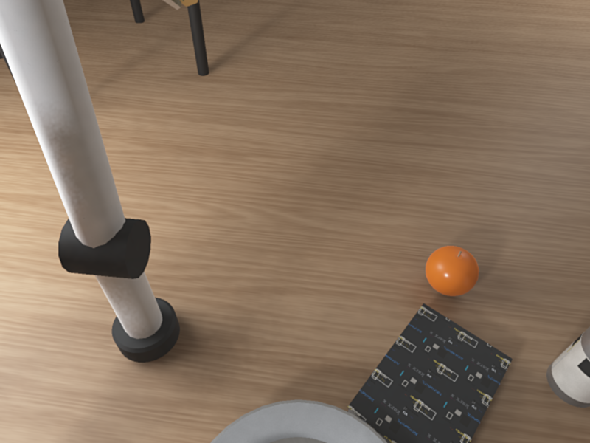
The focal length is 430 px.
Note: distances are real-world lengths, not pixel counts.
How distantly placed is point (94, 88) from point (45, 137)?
764 mm

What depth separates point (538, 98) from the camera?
101.3 centimetres

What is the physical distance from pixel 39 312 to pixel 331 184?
1.664 ft

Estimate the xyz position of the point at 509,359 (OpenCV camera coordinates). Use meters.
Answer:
(0.268, 0.173, 0.537)

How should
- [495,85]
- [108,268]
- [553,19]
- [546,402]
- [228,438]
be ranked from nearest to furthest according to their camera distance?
[108,268], [228,438], [546,402], [495,85], [553,19]

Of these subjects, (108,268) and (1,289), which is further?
(1,289)

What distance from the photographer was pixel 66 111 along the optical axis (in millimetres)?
329

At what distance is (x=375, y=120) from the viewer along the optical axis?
0.939 metres

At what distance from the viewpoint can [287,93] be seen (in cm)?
101.0

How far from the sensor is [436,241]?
705 millimetres

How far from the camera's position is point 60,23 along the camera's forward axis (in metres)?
0.301

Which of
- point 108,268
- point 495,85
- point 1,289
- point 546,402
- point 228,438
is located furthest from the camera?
point 495,85

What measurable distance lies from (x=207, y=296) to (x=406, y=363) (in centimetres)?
29.0

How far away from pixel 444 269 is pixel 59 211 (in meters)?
0.634

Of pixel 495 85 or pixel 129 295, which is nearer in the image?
pixel 129 295

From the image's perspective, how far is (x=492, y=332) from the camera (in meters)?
0.593

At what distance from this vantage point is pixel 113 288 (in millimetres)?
459

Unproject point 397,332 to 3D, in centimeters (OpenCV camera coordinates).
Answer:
(14.1, 15.3, 59.1)

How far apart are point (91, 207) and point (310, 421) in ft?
1.078

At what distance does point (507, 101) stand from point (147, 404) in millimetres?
969

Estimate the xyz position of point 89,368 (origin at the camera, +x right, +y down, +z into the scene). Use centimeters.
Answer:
(-26.3, 18.8, 54.9)

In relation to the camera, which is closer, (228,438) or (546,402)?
(228,438)

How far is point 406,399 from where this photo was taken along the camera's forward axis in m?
0.501
